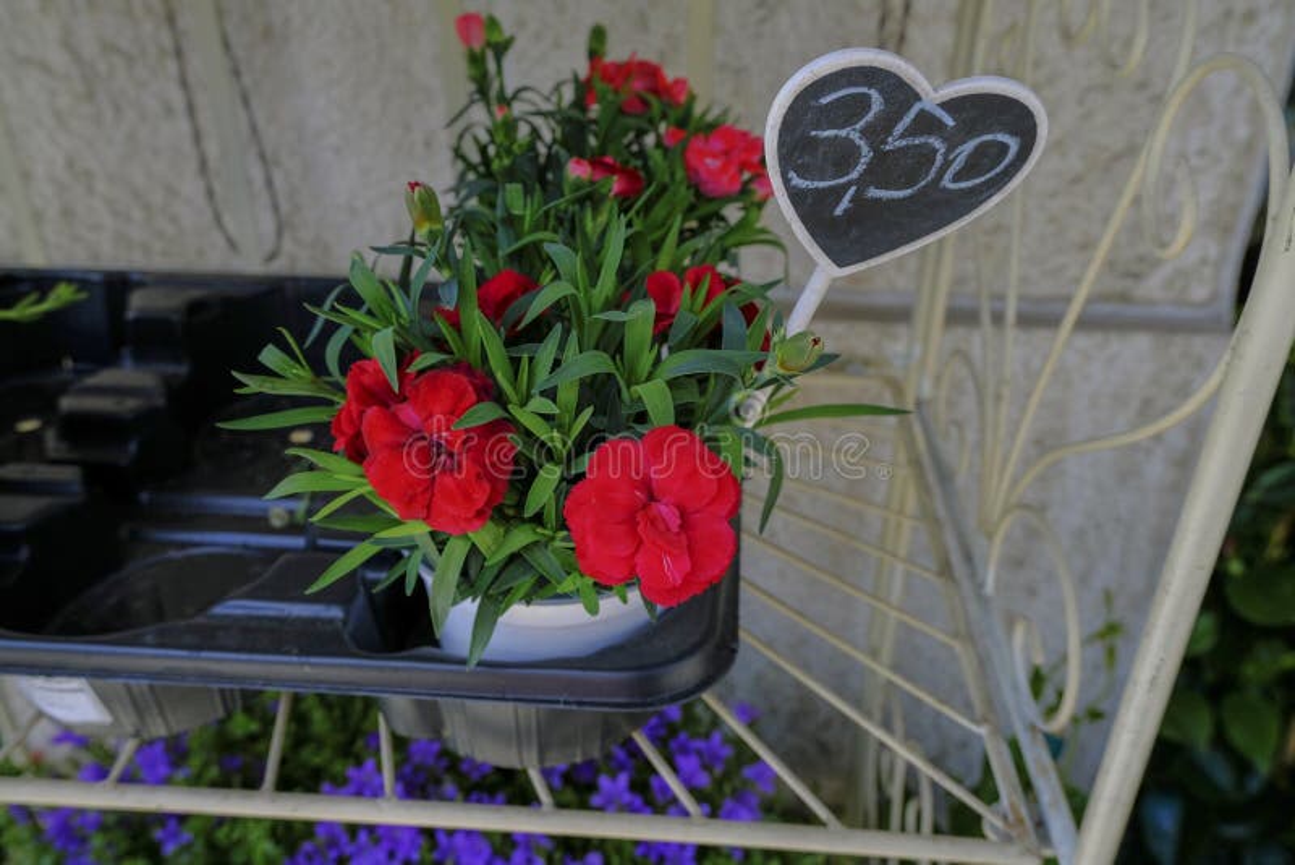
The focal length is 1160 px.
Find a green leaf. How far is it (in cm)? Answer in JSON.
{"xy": [829, 412], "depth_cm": 35.4}
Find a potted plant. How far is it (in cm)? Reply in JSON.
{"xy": [551, 365], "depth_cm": 32.6}
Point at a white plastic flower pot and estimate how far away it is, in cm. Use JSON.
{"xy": [546, 627], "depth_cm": 36.2}
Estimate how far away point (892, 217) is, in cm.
32.4
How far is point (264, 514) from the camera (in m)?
0.502
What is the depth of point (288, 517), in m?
0.493
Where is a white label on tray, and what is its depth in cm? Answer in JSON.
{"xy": [63, 698], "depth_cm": 42.2}
